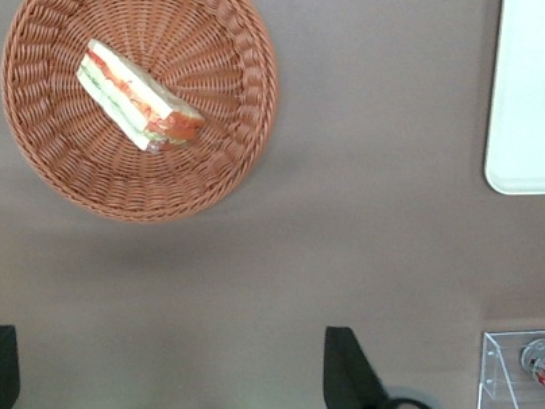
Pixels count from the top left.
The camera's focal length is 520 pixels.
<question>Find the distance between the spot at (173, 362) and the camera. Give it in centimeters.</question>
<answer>69.9cm</answer>
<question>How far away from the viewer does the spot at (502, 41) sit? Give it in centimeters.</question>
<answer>59.8cm</answer>
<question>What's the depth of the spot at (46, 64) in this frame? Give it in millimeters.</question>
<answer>553mm</answer>
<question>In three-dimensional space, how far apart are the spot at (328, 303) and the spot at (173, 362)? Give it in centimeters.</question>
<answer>21.9cm</answer>
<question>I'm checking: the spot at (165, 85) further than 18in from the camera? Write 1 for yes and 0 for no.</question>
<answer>1</answer>
